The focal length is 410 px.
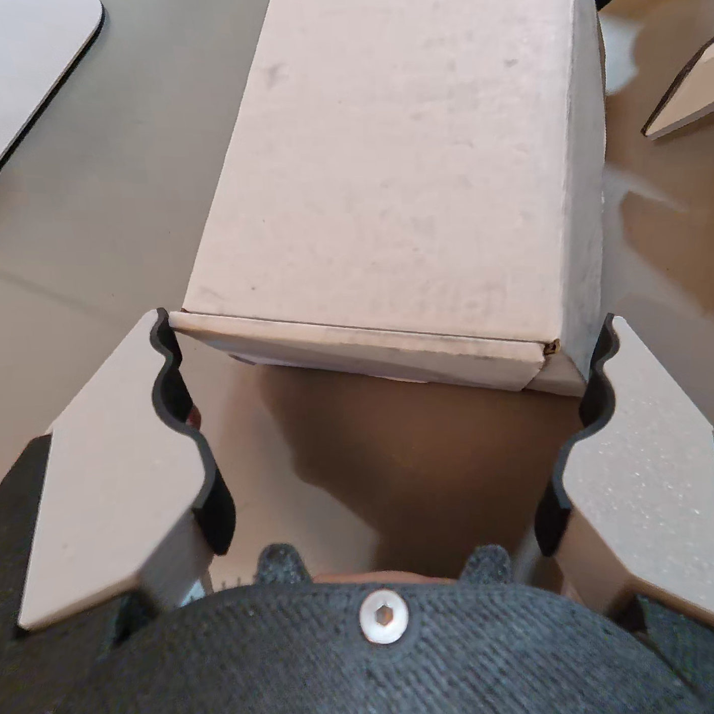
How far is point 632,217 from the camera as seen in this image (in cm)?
14.7

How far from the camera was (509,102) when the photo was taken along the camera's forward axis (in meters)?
0.11

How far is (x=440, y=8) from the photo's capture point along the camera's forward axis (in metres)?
0.12

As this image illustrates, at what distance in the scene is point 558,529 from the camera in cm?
7.0

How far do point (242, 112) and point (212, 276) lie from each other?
0.06 metres

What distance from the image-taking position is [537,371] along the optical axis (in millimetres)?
103

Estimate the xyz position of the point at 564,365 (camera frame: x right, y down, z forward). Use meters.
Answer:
(0.056, 0.002, 0.104)

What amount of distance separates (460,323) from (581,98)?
84mm

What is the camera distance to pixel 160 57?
0.23 m

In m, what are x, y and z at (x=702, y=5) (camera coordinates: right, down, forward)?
(0.154, -0.156, 0.159)

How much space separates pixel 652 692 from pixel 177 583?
2.50 inches

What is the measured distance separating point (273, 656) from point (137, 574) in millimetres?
25

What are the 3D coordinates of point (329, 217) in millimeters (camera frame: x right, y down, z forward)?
(-7, -41, 118)

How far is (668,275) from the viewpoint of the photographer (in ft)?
0.46

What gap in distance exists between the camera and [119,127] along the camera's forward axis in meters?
0.22

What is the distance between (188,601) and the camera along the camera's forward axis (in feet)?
0.23

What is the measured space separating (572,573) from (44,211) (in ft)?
0.89
